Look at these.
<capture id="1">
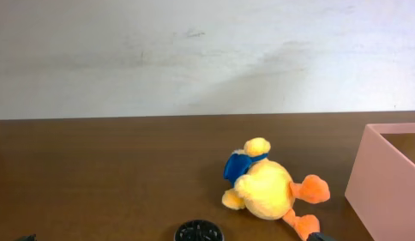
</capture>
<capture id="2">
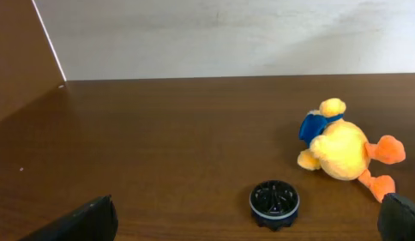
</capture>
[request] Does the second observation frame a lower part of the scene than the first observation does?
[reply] yes
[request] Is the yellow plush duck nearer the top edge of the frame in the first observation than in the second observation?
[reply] no
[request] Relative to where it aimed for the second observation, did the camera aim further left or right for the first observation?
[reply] right
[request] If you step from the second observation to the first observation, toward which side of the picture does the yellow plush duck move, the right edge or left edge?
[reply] left edge
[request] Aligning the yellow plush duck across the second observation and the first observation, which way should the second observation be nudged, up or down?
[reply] down
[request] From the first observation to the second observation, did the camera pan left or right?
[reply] left
